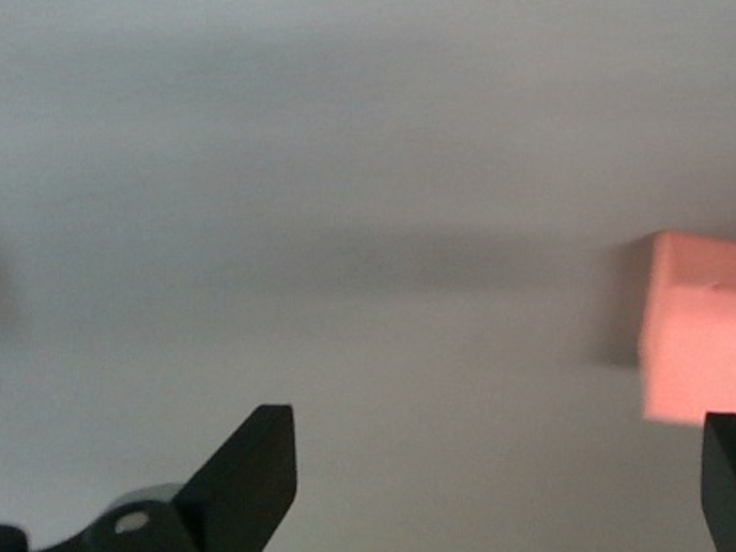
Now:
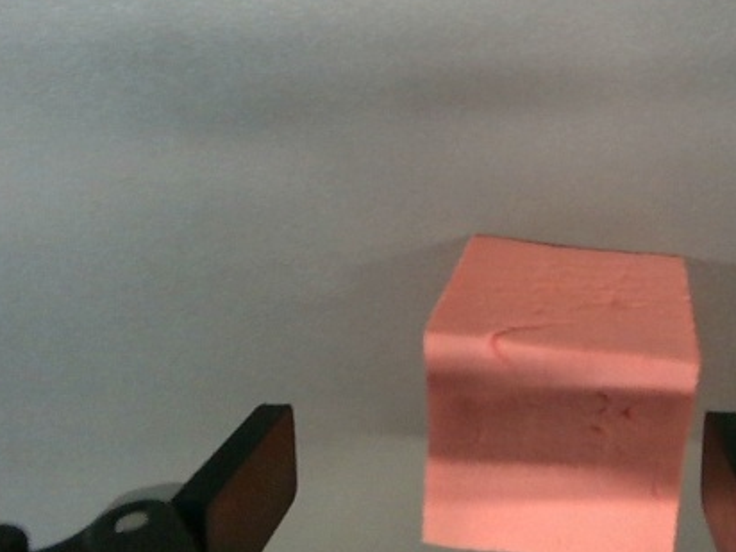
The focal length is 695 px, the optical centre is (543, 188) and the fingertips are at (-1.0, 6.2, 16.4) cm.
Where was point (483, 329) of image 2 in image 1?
[707, 287]
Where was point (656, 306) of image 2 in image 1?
out of view
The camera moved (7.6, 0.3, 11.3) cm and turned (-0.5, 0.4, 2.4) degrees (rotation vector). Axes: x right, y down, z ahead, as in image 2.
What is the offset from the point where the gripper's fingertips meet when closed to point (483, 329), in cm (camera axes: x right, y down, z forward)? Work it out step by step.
In image 1: (707, 287)
Lens distortion: small
Corrected for the turn = (707, 287) rotated by (0.5, -0.4, -2.4) degrees = (706, 274)
Disparity in x = 706 − 483 = 223 px
Pixels from centre = 706 − 543 = 163 px
Depth = (focal length × move right − pixels from centre × move ahead) / disparity = (695 × 7.6 − 163 × 11.3) / 223 = (5282 − 1841.9) / 223 = 3440.1 / 223 = 15.4 cm
Right of the camera = (x − centre x) × depth / focal length = (483 − 543) × 15.4 / 695 = -1.3 cm
Down from the camera = (y − centre y) × depth / focal length = (329 − 188) × 15.4 / 695 = 3.1 cm
From the fingertips = (right, down, depth) − fingertips = (-1.3, 3.1, 15.4) − (-1.0, 6.2, 16.4) = (-0.3, -3.1, -1.0) cm
If I closed now, would that point be between the fingertips? no
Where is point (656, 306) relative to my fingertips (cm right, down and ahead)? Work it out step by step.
In image 1: out of view, so can't triangulate
Depth by eye ≈ 17.0 cm
Right of the camera = (x − centre x) × depth / focal length = (656 − 543) × 17.0 / 695 = 2.8 cm
Down from the camera = (y − centre y) × depth / focal length = (306 − 188) × 17.0 / 695 = 2.9 cm
From the fingertips = (right, down, depth) − fingertips = (2.8, 2.9, 17.0) − (-1.0, 6.2, 16.4) = (3.8, -3.3, 0.6) cm
If I closed now, would that point be between the fingertips? no
